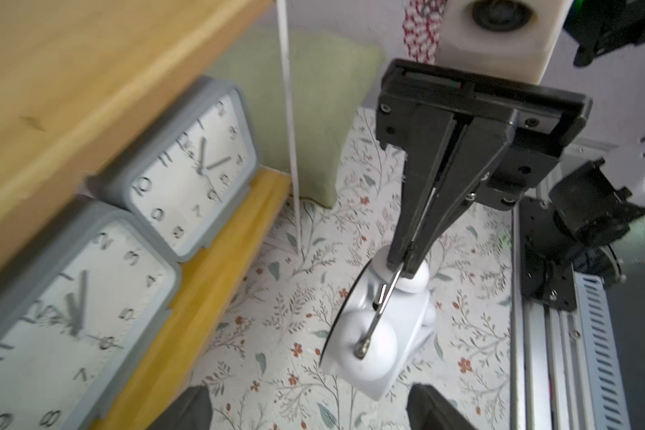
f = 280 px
Measured along the approach axis, the fingertips are short of the grey clock seen at (180, 177) by one hundred forty-eight millimetres.
To face the grey clock seen at (180, 177) head-on, the hand should translate one hundred four millimetres to the left and thirty-four millimetres up.
